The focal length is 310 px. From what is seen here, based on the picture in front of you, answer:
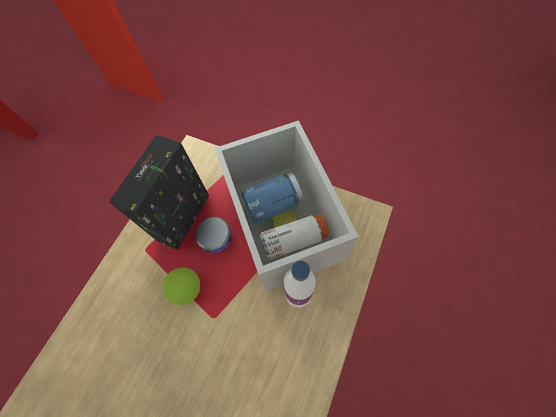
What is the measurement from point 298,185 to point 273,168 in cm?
14.8

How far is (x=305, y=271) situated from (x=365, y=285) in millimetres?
274

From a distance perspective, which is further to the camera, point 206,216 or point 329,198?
point 206,216

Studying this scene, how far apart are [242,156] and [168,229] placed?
0.766ft

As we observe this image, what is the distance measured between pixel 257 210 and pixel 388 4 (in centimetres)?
227.3

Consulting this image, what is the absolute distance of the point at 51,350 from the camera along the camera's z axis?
68.6 cm

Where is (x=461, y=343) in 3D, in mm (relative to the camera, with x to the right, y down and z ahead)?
(761, 562, 1295)

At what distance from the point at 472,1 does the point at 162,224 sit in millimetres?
2688

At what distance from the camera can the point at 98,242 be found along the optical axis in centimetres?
155.7

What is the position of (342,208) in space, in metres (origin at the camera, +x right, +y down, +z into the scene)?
(0.126, -0.001, 0.613)

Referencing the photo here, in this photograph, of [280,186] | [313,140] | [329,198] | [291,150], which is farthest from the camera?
[313,140]

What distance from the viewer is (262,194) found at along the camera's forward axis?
2.273ft

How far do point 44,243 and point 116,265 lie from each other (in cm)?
112.2

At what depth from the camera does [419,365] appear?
4.159 feet

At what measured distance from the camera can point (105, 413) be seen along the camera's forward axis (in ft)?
2.073

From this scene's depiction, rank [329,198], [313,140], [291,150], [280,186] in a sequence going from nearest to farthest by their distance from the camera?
[329,198] → [280,186] → [291,150] → [313,140]

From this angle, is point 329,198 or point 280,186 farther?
point 280,186

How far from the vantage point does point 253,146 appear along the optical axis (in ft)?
2.336

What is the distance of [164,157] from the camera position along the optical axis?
609mm

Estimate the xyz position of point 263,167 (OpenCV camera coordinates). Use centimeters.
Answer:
(-3.7, -10.5, 80.3)

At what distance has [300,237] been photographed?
671mm

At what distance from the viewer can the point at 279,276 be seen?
633mm
